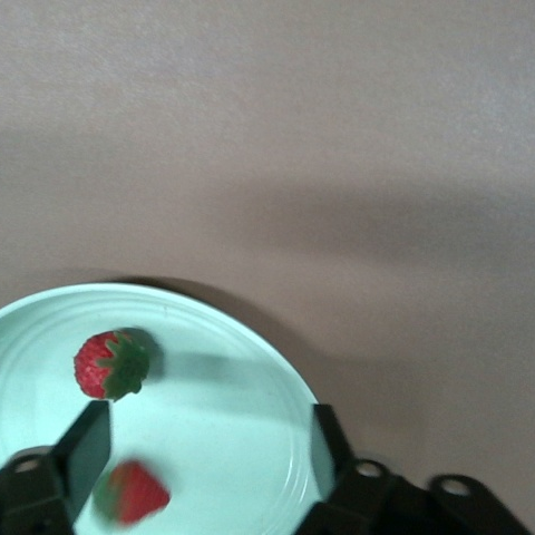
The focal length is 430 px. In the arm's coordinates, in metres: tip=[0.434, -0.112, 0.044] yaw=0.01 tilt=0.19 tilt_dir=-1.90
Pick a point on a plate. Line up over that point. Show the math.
Plate: pixel (217, 420)
Where the gripper would land: (222, 376)
Error right in the image ≈ -0.003 m
Error up in the image ≈ -0.026 m
Image right, in the arm's axes = (cos(yaw), sin(yaw)) = (cos(0.01), sin(0.01)) = (1.000, 0.010)
Image up, in the arm's axes = (-sin(yaw), cos(yaw)) = (-0.010, 1.000)
Move = error right × image right + error up × image up = -0.003 × (1.000, 0.010) + (-0.026) × (-0.010, 1.000) = (-0.003, -0.026) m
New position = tip + move = (0.434, -0.112) + (-0.003, -0.026) = (0.431, -0.138) m
Distance to move = √((-0.003)² + (-0.026)²) = 0.026 m
Already lined up (within 0.02 m)? 0.026 ≥ 0.02, so no
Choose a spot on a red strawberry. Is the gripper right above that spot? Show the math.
Red strawberry: pixel (140, 495)
Where the gripper would land: (222, 376)
Error right in the image ≈ -0.046 m
Error up in the image ≈ -0.070 m
Image right, in the arm's axes = (cos(yaw), sin(yaw)) = (cos(0.01), sin(0.01)) = (1.000, 0.010)
Image up, in the arm's axes = (-sin(yaw), cos(yaw)) = (-0.010, 1.000)
Move = error right × image right + error up × image up = -0.046 × (1.000, 0.010) + (-0.070) × (-0.010, 1.000) = (-0.045, -0.070) m
New position = tip + move = (0.434, -0.112) + (-0.045, -0.070) = (0.389, -0.182) m
Distance to move = √((-0.045)² + (-0.070)²) = 0.083 m
Lined up (within 0.02 m)? 0.083 ≥ 0.02, so no
